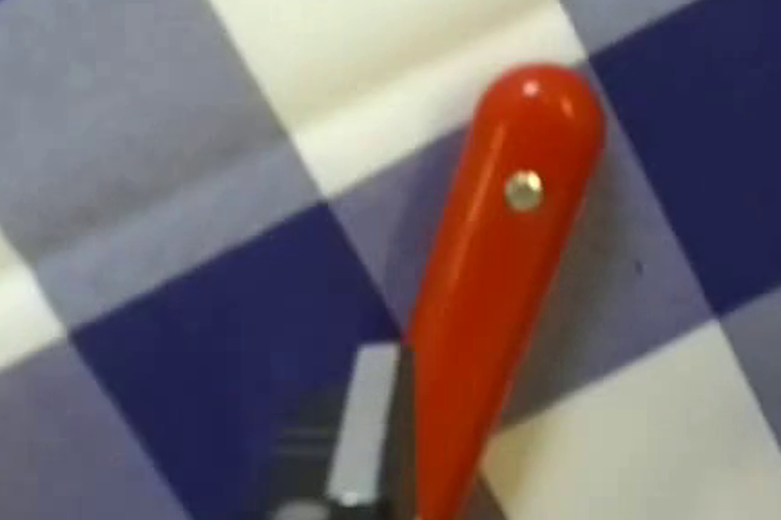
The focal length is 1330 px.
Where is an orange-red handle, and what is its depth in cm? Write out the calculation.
Position in the image: (539, 125)
Opposite edges: (421, 288), (531, 324)
Size in pixels = sqrt((531 - 421)^2 + (324 - 288)^2) = 116 px
Real size ≈ 1.6 cm
Distance from the camera = focal length * real size / size in pixels = 1330 * 1.6 / 116 = 18.3 cm
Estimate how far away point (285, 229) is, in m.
0.183
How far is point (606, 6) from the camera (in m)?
0.177
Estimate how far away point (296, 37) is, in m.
0.176
